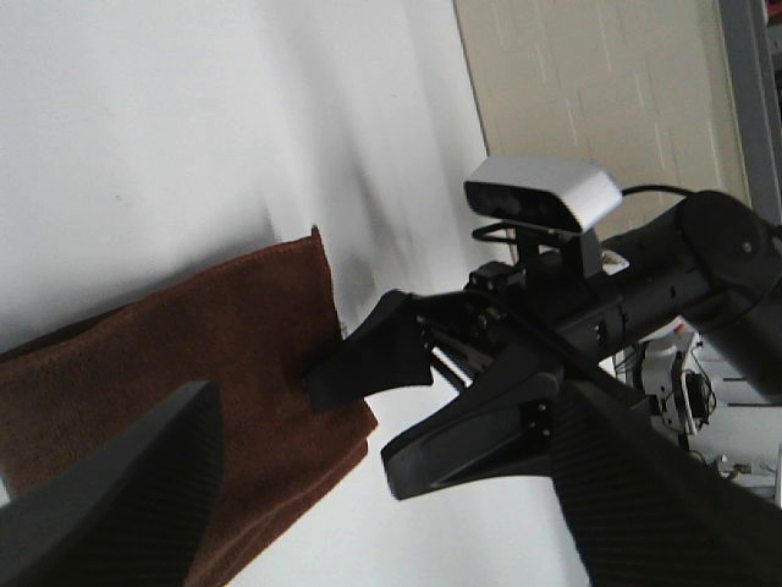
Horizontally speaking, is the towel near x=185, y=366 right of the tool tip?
No.
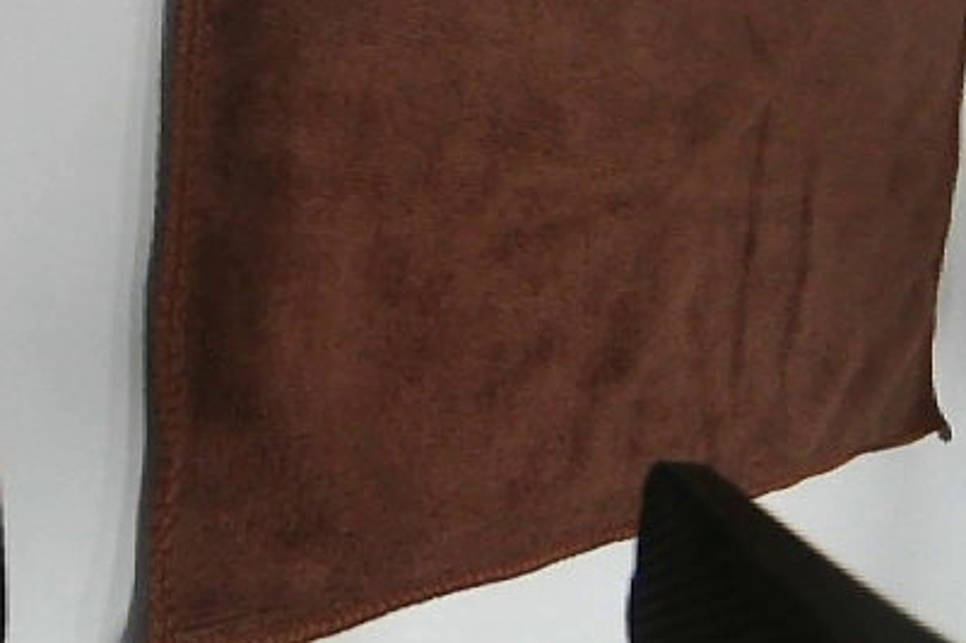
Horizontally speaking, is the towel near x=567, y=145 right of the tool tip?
Yes.
